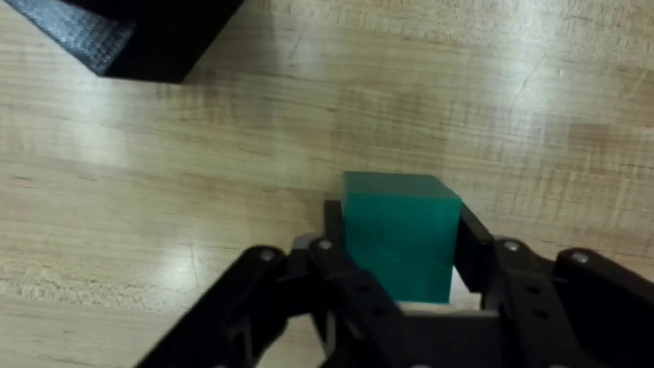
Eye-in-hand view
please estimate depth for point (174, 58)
149 millimeters
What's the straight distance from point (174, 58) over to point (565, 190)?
196 millimeters
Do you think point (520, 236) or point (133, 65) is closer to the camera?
point (133, 65)
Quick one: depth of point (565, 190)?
193 millimeters
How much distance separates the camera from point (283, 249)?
198 millimeters
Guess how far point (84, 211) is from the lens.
192 millimeters
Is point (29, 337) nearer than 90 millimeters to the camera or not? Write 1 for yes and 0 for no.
0
